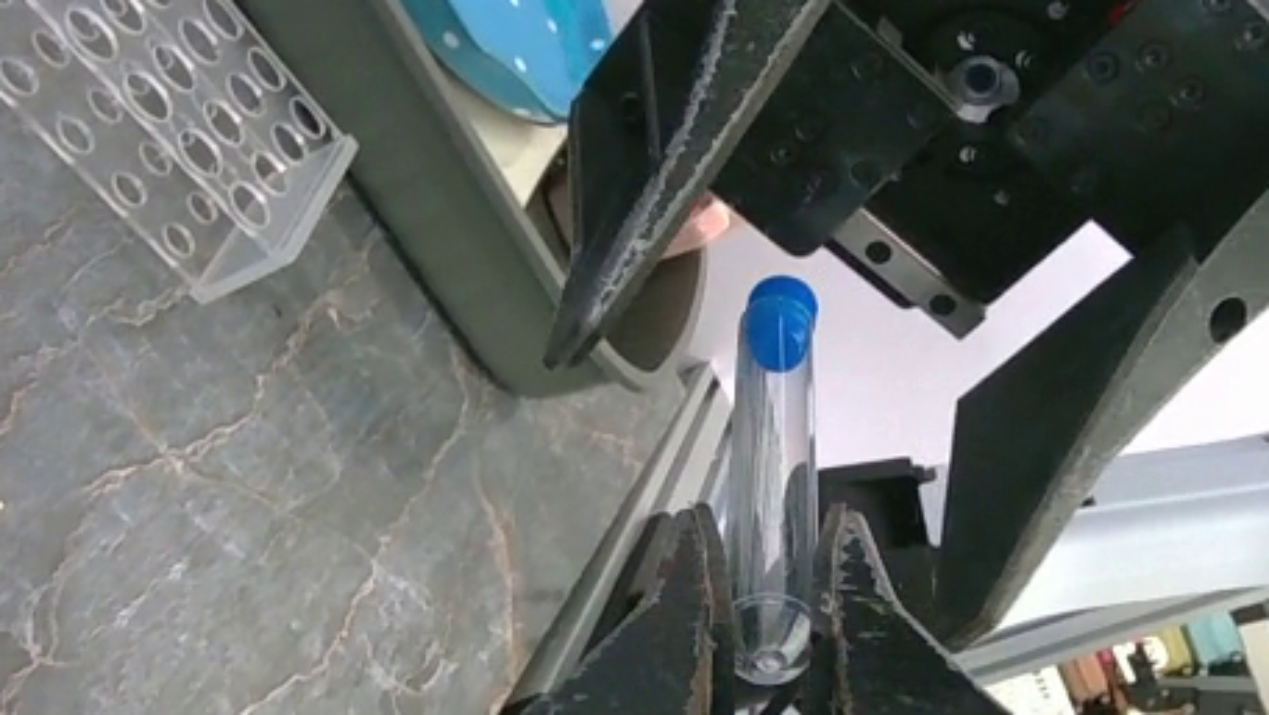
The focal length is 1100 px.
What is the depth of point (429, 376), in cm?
43.6
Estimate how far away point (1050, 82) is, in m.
0.21
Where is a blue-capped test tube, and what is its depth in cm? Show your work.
Position in the image: (769, 510)
Opposite edges: (727, 479), (816, 479)
Apparent span = 816 - 727 = 89 px
Real span ≈ 1.2 cm
Depth = focal length × real span / apparent span = 1100 × 1.2 / 89 = 14.8 cm
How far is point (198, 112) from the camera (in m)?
0.31
